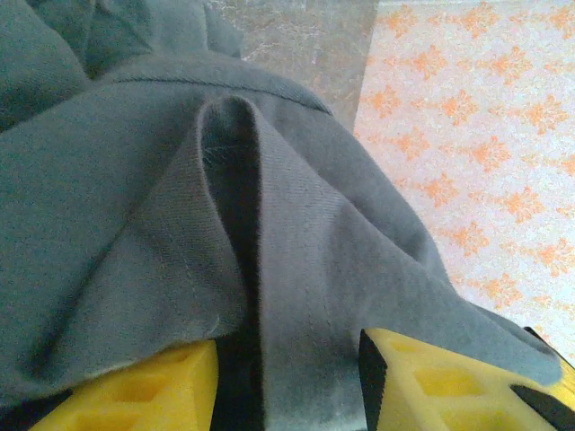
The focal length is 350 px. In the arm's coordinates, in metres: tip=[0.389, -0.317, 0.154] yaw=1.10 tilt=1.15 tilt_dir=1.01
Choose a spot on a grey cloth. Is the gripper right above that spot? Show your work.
Grey cloth: pixel (189, 201)
Going straight down, the gripper lands at: (287, 347)
Offset right in the image ~ -0.005 m
Offset up in the image ~ 0.043 m
Image right, in the arm's axes = (cos(yaw), sin(yaw)) = (cos(1.10), sin(1.10)) = (0.454, 0.891)
Image up, in the arm's axes = (-sin(yaw), cos(yaw)) = (-0.891, 0.454)
Move = offset right * image right + offset up * image up = -0.005 * (0.454, 0.891) + 0.043 * (-0.891, 0.454) = (-0.041, 0.015) m
Goal = tip + move = (0.389, -0.317) + (-0.041, 0.015) = (0.348, -0.302) m
Length of the move = sqrt((-0.041)**2 + 0.015**2) = 0.044 m
Lined up (within 0.02 m)? 0.044 >= 0.02, so no
